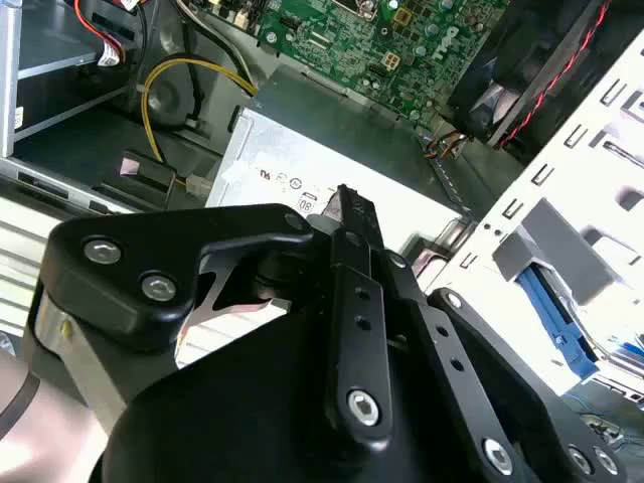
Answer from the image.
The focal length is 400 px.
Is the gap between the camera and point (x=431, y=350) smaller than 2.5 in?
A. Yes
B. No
B
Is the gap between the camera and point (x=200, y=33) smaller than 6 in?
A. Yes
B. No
B
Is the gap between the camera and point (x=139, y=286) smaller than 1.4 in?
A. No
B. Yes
A
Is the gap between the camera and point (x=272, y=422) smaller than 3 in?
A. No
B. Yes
B
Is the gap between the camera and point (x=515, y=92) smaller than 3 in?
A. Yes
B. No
B
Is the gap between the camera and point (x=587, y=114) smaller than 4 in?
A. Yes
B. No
B
